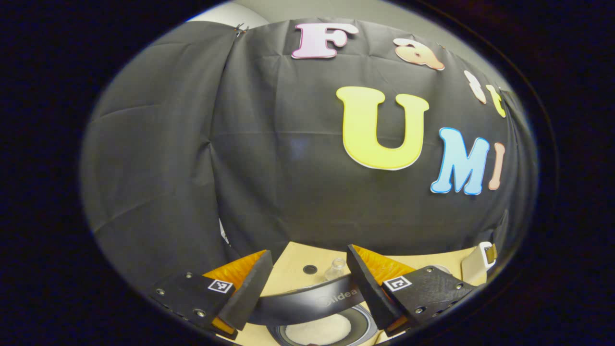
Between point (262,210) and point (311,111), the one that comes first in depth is point (311,111).
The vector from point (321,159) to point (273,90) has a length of 39.7 centimetres.
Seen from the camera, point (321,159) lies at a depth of 58.2 centimetres.
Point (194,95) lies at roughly 45.2 centimetres from the camera.
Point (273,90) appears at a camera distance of 54.7 centimetres.
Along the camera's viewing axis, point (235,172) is 69.4 centimetres out.
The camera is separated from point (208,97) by 53.1 centimetres.
